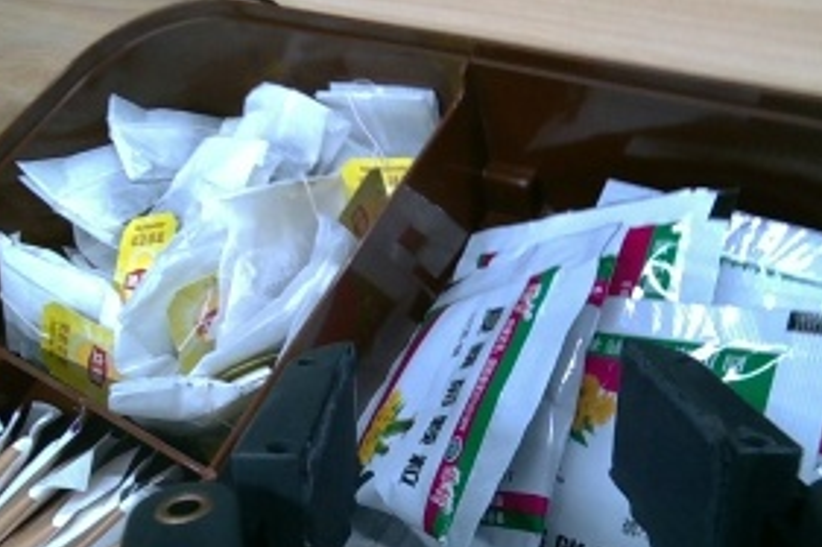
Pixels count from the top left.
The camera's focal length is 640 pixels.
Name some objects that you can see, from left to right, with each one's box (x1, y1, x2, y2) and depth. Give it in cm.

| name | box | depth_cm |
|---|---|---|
| white tea bag packet | [18, 143, 167, 246] | 19.5 |
| white tea bag packet | [108, 94, 222, 181] | 20.6 |
| white tea bag packet | [108, 366, 272, 436] | 15.1 |
| white tea bag packet | [155, 135, 278, 225] | 17.9 |
| white tea bag packet | [190, 176, 357, 374] | 16.7 |
| white tea bag packet | [231, 82, 351, 181] | 18.9 |
| white tea bag packet | [316, 82, 439, 158] | 19.0 |

